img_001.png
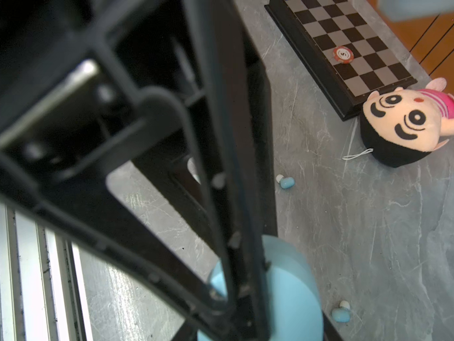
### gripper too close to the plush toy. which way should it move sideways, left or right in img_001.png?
left

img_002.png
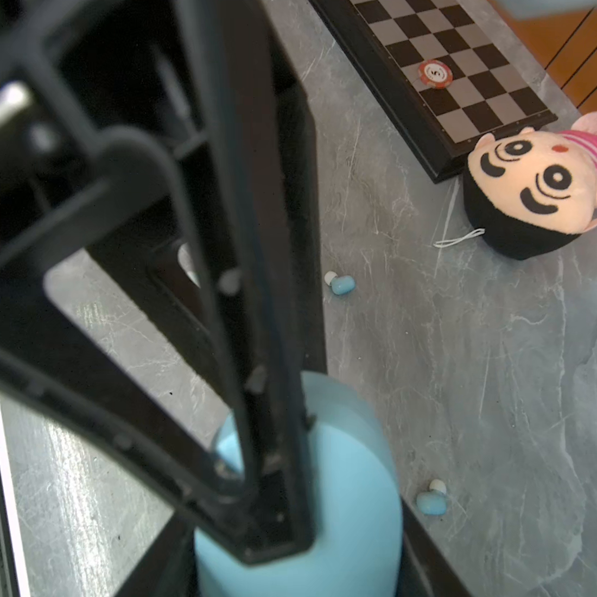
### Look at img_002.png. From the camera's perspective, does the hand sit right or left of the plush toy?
left

